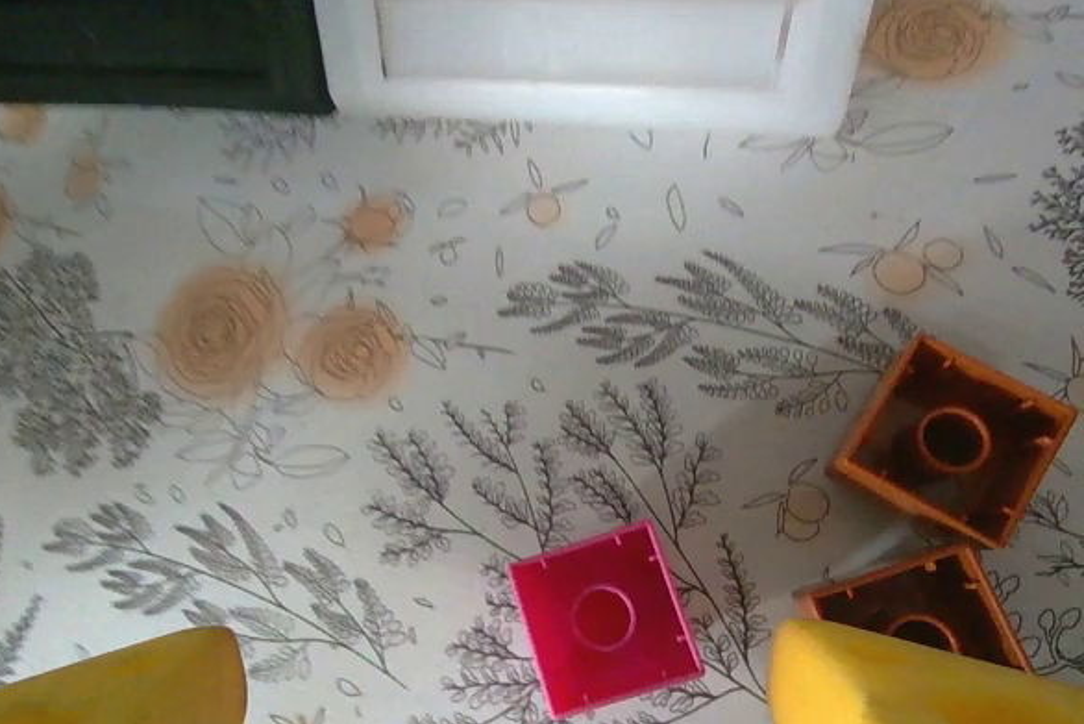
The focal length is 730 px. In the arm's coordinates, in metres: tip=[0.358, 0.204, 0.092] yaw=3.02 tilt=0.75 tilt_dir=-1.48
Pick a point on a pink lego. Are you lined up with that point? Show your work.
Pink lego: at (603, 617)
Spot straight below the gripper: (562, 637)
Offset right in the picture ≈ 0.010 m
Offset up in the picture ≈ 0.004 m
Picture right, in the arm's axes = (cos(yaw), sin(yaw)) = (cos(3.02), sin(3.02)) = (-0.993, 0.121)
Picture up, in the arm's axes = (-sin(yaw), cos(yaw)) = (-0.121, -0.993)
Move = offset right × picture right + offset up × picture up = 0.010 × (-0.993, 0.121) + 0.004 × (-0.121, -0.993) = (-0.010, -0.003) m
Goal = tip + move = (0.358, 0.204) + (-0.010, -0.003) = (0.348, 0.201) m
Length of the move = √((-0.010)² + (-0.003)²) = 0.010 m
Lined up (within 0.02 m)? 0.010 < 0.02, so yes
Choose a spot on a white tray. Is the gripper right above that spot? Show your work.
White tray: at (594, 43)
Spot straight below the gripper: (562, 637)
Offset right in the picture ≈ 0.016 m
Offset up in the picture ≈ 0.125 m
Picture right, in the arm's axes = (cos(yaw), sin(yaw)) = (cos(3.02), sin(3.02)) = (-0.993, 0.121)
Picture up, in the arm's axes = (-sin(yaw), cos(yaw)) = (-0.121, -0.993)
Move = offset right × picture right + offset up × picture up = 0.016 × (-0.993, 0.121) + 0.125 × (-0.121, -0.993) = (-0.031, -0.122) m
Goal = tip + move = (0.358, 0.204) + (-0.031, -0.122) = (0.327, 0.082) m
Length of the move = √((-0.031)² + (-0.122)²) = 0.126 m
Lined up (within 0.02 m)? 0.126 ≥ 0.02, so no
